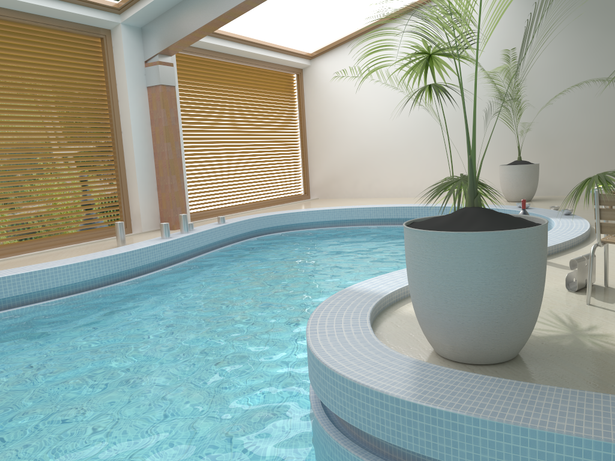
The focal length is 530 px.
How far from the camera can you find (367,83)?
1151 cm

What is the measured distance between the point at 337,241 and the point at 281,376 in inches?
189

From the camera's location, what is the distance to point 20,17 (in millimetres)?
6628

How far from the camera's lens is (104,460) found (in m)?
2.33

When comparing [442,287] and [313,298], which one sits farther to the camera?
[313,298]

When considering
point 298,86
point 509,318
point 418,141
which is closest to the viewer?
point 509,318

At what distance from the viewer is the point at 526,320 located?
236 cm

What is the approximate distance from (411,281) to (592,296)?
1.62 metres

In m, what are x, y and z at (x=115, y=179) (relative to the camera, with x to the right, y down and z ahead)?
(-2.94, -0.78, 8.16)

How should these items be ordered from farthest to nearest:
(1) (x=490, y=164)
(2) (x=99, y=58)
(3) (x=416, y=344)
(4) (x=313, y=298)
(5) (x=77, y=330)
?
(1) (x=490, y=164) > (2) (x=99, y=58) > (4) (x=313, y=298) > (5) (x=77, y=330) > (3) (x=416, y=344)

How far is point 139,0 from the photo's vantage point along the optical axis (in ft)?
24.3

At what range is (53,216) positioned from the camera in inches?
289

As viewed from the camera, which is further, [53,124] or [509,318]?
[53,124]

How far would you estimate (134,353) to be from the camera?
3.63 meters

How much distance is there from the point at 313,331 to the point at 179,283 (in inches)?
126

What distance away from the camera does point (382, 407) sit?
208 centimetres

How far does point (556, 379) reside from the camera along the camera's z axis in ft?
7.43

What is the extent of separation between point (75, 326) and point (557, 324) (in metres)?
3.58

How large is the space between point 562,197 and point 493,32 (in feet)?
11.0

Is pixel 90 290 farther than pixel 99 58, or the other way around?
pixel 99 58

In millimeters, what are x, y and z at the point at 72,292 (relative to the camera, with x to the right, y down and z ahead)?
(-2429, 636, 5501)

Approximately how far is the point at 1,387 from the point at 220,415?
1492 millimetres

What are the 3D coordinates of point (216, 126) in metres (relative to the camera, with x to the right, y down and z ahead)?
(-1.73, -1.97, 10.13)
